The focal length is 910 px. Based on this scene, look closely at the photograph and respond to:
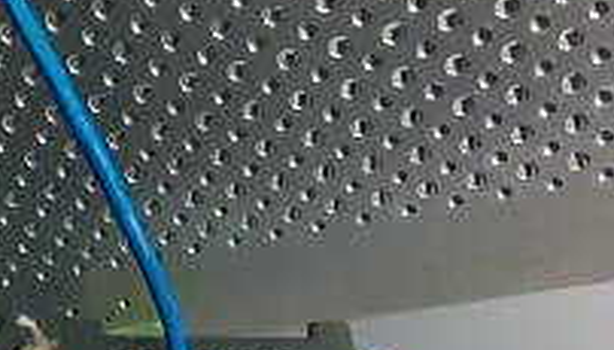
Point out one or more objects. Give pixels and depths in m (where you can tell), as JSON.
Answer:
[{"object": "blue cable", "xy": [65, 86]}, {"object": "perforated table", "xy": [487, 41], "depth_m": 0.356}]

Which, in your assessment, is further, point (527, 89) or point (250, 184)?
point (250, 184)

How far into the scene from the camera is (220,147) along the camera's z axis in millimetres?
387

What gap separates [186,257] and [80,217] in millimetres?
54

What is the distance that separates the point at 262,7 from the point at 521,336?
0.281m

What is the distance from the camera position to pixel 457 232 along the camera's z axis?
42.2cm

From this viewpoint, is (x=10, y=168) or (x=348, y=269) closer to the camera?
(x=10, y=168)

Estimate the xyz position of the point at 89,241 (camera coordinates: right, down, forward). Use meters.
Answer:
(-0.103, 0.031, 0.425)

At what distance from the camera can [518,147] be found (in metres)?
0.388

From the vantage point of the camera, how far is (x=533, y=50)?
1.172 ft

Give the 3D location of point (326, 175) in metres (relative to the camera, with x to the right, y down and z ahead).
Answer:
(0.008, 0.000, 0.401)

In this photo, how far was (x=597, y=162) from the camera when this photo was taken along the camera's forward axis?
1.294ft

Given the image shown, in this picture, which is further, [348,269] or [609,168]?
[348,269]

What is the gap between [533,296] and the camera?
0.511m

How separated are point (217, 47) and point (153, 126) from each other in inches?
1.92

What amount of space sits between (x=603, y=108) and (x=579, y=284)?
0.345 ft

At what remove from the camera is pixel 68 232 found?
0.421 m

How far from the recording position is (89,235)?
16.61 inches
